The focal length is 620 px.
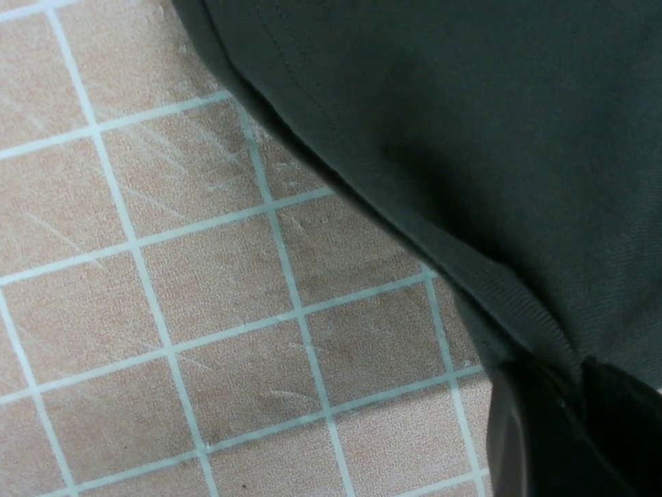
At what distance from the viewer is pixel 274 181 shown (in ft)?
0.713

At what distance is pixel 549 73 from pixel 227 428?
6.68 inches

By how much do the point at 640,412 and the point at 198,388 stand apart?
164 millimetres

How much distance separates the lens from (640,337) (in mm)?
221

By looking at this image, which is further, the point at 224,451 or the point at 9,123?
the point at 224,451

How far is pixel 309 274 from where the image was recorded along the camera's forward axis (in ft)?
0.736

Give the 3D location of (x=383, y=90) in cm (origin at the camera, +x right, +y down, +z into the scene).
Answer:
(1.8, -5.4, 21.3)

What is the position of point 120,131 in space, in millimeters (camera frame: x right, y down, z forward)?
(-71, -39, 208)

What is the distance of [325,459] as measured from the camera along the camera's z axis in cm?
23.6

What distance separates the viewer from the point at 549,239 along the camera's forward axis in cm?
21.2

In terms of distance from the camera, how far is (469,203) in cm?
21.1

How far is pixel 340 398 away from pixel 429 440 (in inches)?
1.55

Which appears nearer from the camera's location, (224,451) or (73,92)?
(73,92)

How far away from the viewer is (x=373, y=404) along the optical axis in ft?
0.772

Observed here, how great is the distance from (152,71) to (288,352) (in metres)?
0.108

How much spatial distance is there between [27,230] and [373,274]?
0.121 meters

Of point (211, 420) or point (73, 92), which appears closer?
point (73, 92)

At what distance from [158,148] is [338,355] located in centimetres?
9.8

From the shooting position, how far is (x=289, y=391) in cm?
23.0

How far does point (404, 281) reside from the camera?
229 millimetres

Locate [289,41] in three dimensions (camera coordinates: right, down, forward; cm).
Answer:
(-1.4, -7.0, 21.1)
